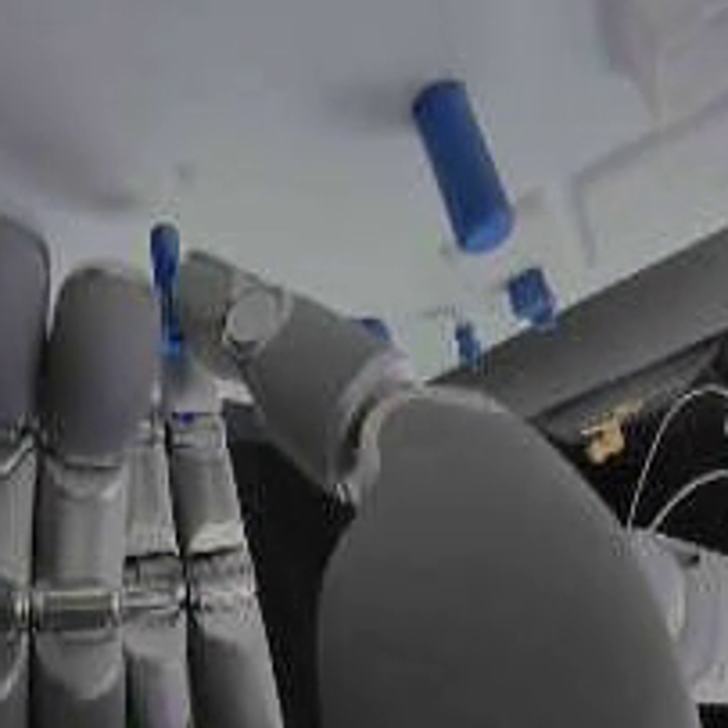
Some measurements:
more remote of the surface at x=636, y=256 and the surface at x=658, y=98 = the surface at x=636, y=256
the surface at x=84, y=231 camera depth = 135 millimeters
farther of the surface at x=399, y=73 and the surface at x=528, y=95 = the surface at x=528, y=95
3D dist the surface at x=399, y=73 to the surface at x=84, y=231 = 102 millimeters
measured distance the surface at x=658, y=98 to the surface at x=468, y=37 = 99 millimeters
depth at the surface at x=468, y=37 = 129 millimeters
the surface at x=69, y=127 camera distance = 102 millimeters
